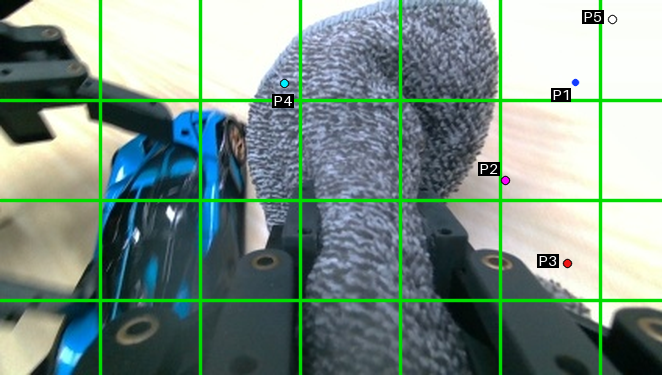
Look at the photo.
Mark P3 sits 12 cm from the camera.
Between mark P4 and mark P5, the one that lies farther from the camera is mark P5.
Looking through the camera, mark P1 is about 16 cm away.
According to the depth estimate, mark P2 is 14 cm from the camera.
